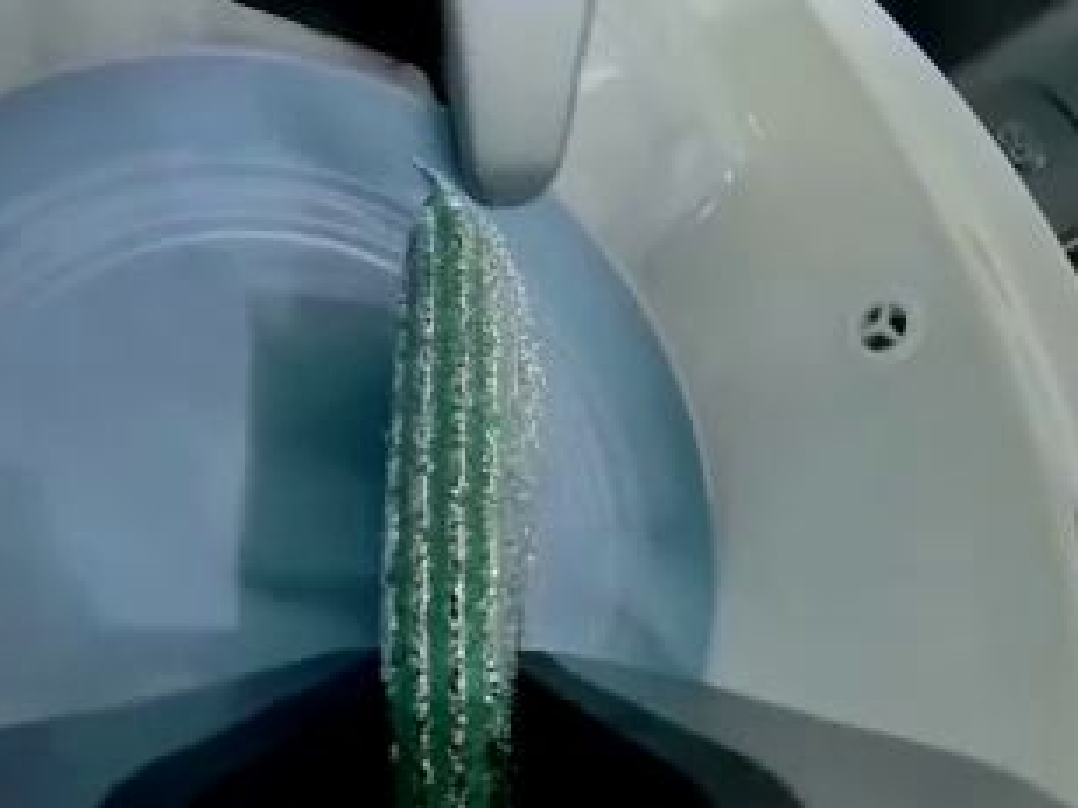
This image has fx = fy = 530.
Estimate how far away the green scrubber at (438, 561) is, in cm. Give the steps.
Actual span ≈ 2.3 cm
Endpoints: (385, 558), (525, 567)
Span in the image = √((525 - 385)² + (567 - 558)²) = 140 px
Distance from the camera = focal length × actual span / span in the image = 530 × 2.3 / 140 = 8.7 cm
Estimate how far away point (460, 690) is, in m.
0.079
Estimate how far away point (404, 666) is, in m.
0.081
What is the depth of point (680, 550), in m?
0.167
